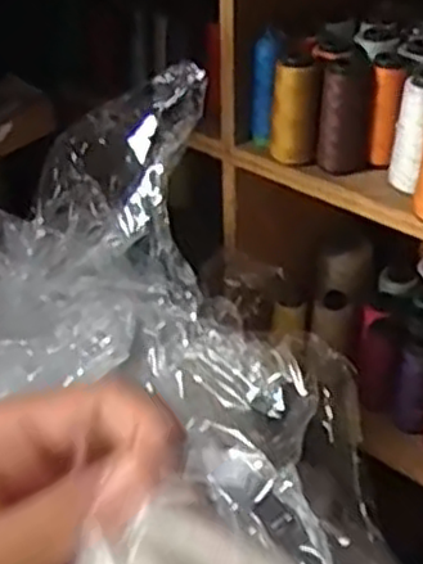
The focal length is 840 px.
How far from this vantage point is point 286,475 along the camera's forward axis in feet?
2.339

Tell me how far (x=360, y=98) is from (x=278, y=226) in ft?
0.682

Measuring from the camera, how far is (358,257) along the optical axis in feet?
3.569

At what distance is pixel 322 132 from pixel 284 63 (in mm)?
79

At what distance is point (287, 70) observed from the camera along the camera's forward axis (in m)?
0.805

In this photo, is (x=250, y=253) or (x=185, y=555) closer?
(x=185, y=555)

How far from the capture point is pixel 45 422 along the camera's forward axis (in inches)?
9.41

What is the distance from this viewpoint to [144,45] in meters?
0.960

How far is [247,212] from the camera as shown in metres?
0.950

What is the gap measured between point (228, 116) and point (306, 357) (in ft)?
0.888

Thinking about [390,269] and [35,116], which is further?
[390,269]

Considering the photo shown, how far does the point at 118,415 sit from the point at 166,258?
53.7cm

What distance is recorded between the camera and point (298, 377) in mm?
818

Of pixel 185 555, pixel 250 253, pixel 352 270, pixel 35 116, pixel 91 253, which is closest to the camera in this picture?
pixel 185 555

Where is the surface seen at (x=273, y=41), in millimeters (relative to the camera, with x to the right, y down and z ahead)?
(63, -244, 840)

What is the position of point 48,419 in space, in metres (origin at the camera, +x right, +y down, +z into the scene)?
(-0.046, 0.038, 0.239)

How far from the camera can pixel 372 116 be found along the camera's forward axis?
0.812 meters

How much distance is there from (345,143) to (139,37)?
296 millimetres

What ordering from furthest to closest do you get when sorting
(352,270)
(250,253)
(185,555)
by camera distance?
(352,270), (250,253), (185,555)

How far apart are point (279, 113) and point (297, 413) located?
0.289 meters

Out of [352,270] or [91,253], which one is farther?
[352,270]

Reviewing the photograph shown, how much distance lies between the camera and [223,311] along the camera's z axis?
2.736ft

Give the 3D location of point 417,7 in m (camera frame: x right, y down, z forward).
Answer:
(0.253, -0.338, 1.019)
